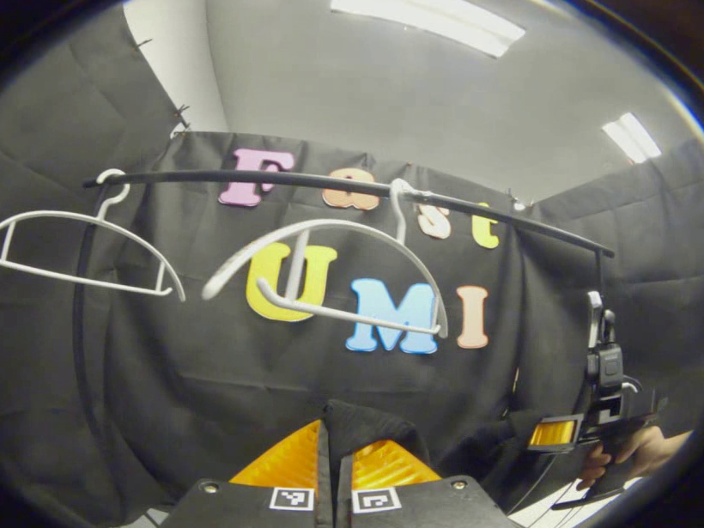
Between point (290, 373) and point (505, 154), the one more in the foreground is point (290, 373).
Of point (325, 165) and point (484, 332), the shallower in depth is point (484, 332).
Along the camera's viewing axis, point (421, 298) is 996 mm out.
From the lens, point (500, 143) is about 1921 mm away.
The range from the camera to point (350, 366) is 860 mm.
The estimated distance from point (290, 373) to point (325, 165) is 983 mm.
